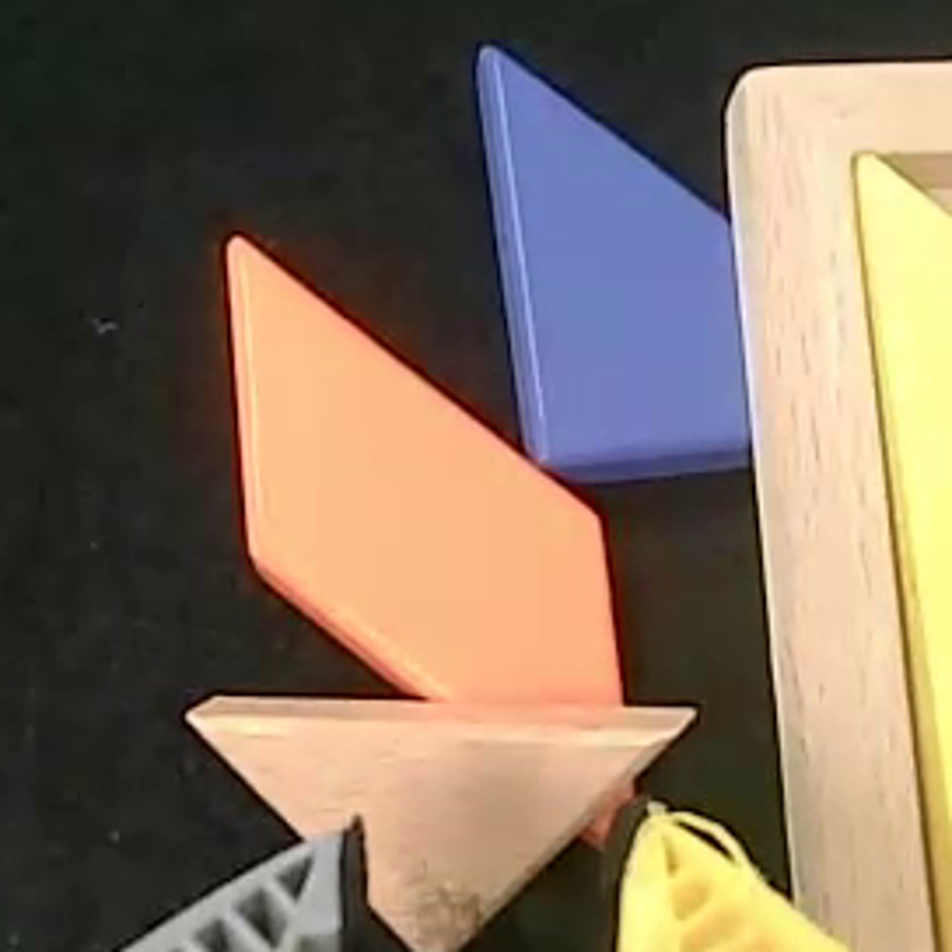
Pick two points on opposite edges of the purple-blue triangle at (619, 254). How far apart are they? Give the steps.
Physical span ≈ 2.4 cm
Endpoints: (503, 269), (729, 241)
Span in pixels = sqrt((729 - 503)^2 + (269 - 241)^2) = 228 px
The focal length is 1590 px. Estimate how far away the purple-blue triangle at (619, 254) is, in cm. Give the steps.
Depth = focal length * physical span / span in pixels = 1590 * 2.4 / 228 = 16.7 cm
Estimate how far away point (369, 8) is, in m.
0.179
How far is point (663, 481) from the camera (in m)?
0.165
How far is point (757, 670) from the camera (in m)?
0.160
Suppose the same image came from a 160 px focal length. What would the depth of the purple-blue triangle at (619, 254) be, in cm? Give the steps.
Depth = focal length * physical span / span in pixels = 160 * 2.4 / 228 = 1.7 cm
